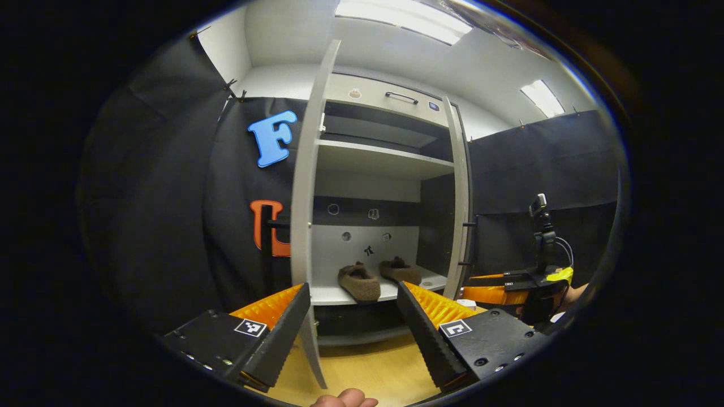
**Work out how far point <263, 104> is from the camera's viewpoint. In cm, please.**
78.5

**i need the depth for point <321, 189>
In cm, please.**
68.4

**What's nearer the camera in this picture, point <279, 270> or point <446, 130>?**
point <446, 130>

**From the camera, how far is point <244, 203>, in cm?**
74.5

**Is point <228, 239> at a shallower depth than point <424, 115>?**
no

